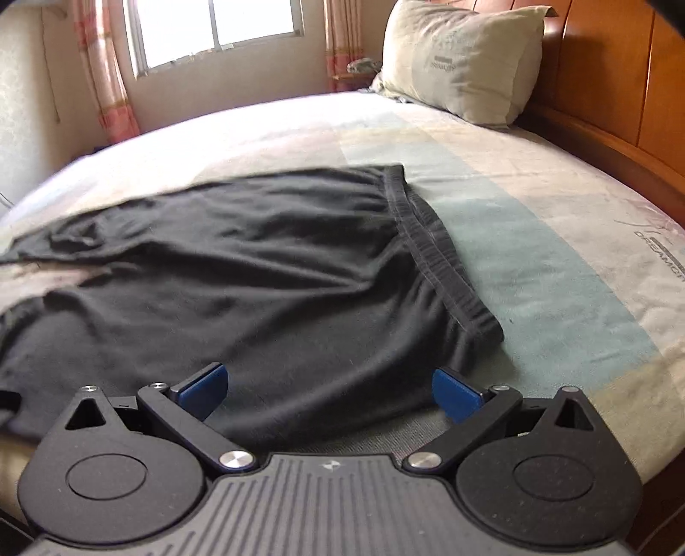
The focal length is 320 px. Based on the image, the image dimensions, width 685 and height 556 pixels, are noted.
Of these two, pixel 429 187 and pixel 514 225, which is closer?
pixel 514 225

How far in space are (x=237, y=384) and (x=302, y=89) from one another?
2.55 metres

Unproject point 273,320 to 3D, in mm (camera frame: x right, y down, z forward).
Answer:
(-38, 16, 200)

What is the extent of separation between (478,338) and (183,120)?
2.74 meters

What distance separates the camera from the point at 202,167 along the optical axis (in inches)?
19.59

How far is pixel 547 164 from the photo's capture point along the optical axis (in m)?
0.40

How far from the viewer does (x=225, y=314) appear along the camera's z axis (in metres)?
0.21

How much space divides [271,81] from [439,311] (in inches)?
100.24

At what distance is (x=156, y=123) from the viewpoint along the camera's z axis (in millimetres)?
2056

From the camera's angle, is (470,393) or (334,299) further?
(334,299)

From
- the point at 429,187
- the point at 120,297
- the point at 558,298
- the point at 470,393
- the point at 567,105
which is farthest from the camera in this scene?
the point at 567,105

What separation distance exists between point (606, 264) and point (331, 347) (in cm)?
25.2

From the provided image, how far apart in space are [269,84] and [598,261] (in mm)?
2544

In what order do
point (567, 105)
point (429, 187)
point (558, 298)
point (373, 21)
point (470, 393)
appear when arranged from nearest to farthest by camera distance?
point (470, 393), point (558, 298), point (429, 187), point (567, 105), point (373, 21)

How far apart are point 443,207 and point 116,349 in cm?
31.5

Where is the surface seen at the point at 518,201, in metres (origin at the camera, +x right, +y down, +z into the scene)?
(0.206, -0.103, 0.301)

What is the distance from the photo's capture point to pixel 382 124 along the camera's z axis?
609 mm

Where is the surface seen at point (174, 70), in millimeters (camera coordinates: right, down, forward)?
(-1269, -1785, 1833)

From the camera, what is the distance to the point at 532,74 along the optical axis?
1.559 feet

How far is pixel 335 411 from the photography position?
14.8 cm

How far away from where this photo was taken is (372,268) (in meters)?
0.23

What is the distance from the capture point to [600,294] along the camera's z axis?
18.1 centimetres

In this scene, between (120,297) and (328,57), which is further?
(328,57)
